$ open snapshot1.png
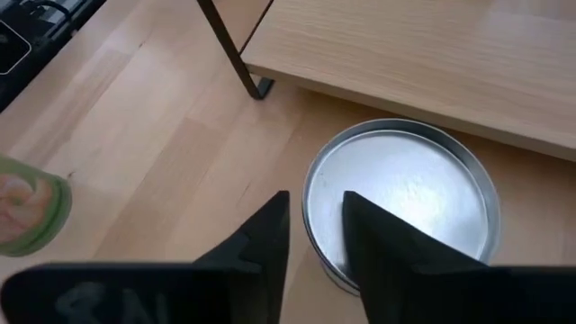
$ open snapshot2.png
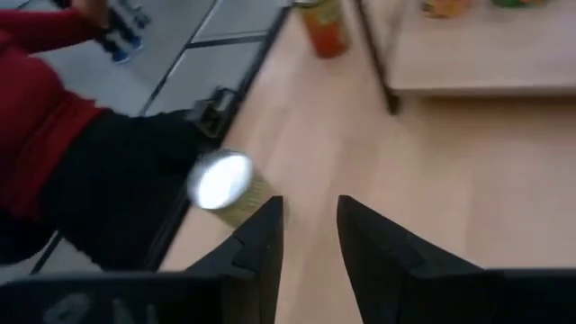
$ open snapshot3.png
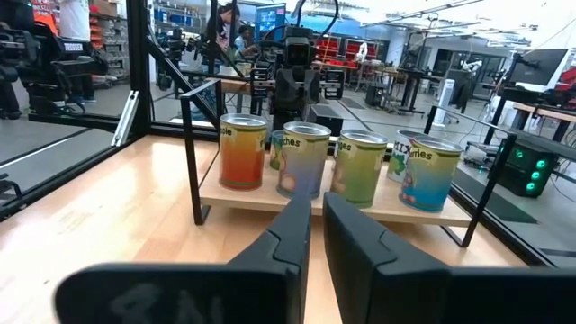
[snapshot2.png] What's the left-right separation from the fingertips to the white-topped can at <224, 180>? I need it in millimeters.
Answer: 72 millimetres left
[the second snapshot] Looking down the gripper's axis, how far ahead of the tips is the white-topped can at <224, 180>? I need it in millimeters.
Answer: 163 millimetres
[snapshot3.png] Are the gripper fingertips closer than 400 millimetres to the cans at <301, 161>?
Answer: yes
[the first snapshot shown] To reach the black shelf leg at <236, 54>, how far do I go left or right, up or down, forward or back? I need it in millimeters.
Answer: 47 millimetres left / 54 millimetres up / 121 millimetres forward
